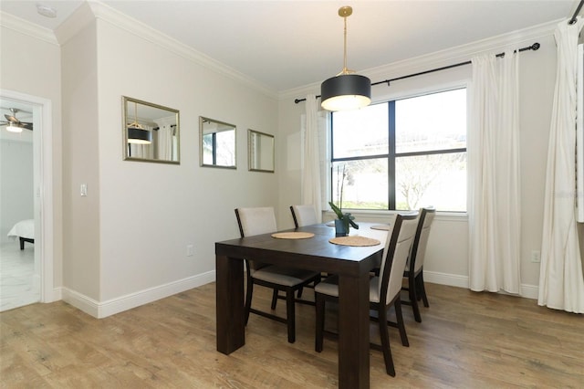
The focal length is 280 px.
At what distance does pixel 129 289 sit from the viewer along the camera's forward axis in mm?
2688

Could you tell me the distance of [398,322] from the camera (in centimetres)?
189

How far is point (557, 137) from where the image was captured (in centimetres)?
256

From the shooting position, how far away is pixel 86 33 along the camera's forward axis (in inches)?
101

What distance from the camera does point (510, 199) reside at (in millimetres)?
2898

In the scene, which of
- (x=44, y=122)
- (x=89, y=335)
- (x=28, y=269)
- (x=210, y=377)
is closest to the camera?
(x=210, y=377)

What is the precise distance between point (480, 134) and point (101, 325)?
4090mm

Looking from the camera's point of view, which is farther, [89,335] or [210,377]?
[89,335]

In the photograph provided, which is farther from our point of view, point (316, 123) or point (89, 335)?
point (316, 123)

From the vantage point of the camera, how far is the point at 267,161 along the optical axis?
4477mm

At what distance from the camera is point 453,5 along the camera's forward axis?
247 cm

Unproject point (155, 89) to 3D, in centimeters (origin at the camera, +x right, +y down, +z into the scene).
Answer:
(-143, -110, 292)

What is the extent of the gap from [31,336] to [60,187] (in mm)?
1439

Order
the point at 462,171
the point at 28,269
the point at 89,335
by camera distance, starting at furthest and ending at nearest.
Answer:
the point at 28,269 → the point at 462,171 → the point at 89,335

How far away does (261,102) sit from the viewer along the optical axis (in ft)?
14.3

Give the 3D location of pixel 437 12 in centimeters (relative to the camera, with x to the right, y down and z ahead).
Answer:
(134, -168, 257)

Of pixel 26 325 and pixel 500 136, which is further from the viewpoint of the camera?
pixel 500 136

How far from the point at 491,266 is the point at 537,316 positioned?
1.95 ft

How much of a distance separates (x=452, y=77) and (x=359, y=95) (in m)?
1.89

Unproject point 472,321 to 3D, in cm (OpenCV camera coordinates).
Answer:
(150, 106, 232)

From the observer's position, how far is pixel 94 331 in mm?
2207

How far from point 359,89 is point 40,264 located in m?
3.50

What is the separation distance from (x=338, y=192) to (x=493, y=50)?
246cm
